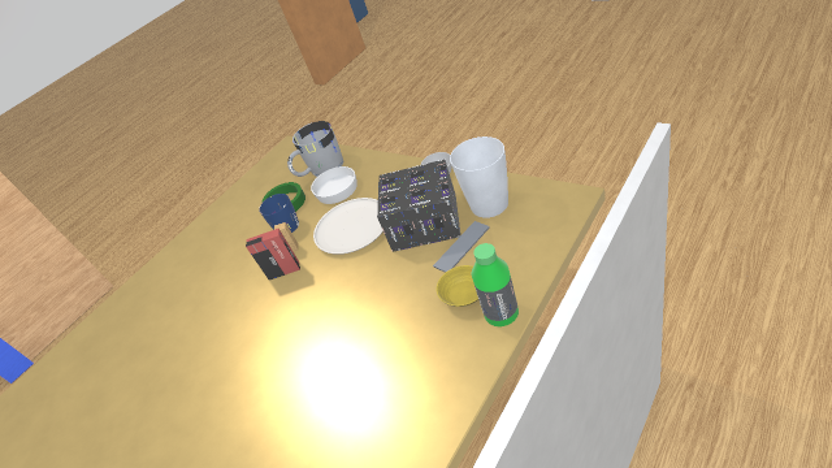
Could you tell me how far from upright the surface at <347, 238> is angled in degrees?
90
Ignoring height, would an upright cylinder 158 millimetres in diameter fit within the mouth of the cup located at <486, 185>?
nope
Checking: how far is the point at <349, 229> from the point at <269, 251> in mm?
167
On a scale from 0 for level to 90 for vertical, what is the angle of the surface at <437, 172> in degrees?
0
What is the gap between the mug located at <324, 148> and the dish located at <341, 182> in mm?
13
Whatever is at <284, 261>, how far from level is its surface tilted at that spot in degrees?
90
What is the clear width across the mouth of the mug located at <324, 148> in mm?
87
